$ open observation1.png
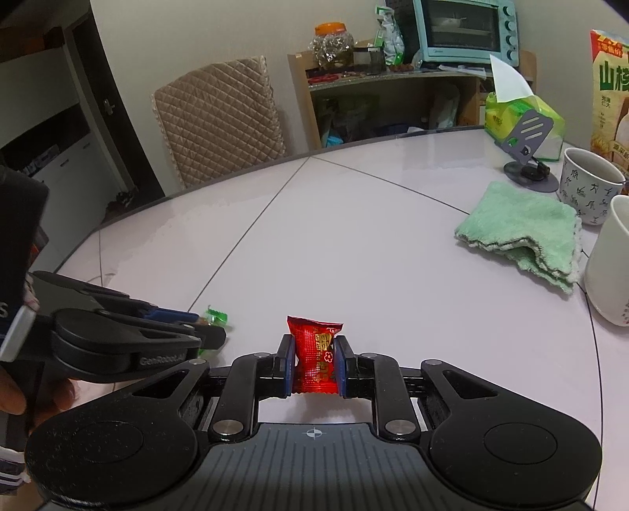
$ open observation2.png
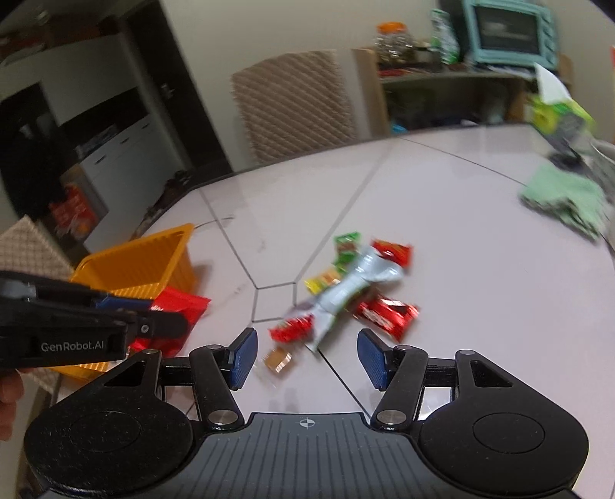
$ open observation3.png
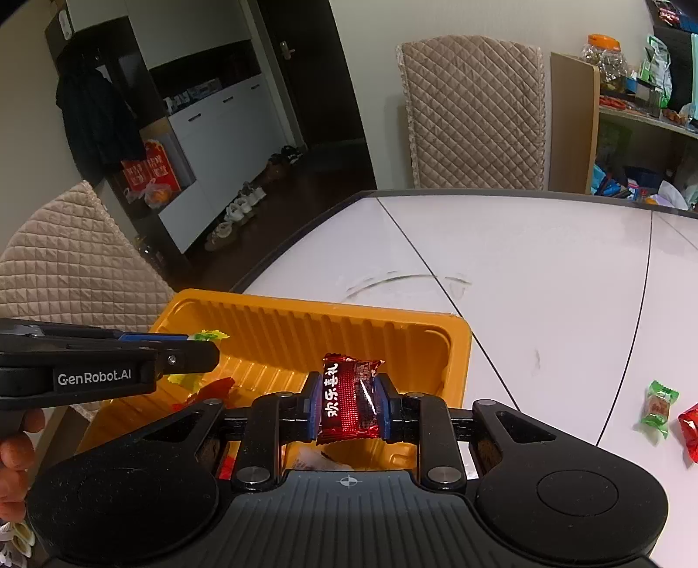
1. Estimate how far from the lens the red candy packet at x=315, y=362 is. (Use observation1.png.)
0.136m.
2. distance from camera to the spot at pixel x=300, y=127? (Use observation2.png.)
1.049m.
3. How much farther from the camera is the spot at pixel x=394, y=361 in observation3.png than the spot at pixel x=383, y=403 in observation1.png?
0.162m.
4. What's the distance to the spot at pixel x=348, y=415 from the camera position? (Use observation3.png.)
0.126m.
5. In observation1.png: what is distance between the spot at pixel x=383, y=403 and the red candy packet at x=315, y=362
0.072m.
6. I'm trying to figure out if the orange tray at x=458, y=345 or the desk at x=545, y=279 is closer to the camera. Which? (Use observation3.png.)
The orange tray.
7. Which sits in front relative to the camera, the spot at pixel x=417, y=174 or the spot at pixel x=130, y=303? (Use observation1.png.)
The spot at pixel x=130, y=303.
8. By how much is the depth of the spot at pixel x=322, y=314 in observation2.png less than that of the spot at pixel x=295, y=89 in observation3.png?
2.249m.
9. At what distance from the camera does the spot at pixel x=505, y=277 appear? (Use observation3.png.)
0.301m.
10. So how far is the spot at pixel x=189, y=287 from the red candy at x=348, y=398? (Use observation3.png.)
1.900m.
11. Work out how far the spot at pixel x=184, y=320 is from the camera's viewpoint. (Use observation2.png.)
0.178m.
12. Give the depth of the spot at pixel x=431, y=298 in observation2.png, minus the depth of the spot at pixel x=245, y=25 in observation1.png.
-0.581m.
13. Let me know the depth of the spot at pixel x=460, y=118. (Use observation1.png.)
0.897m.
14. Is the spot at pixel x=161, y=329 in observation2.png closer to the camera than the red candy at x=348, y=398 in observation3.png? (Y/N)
N.
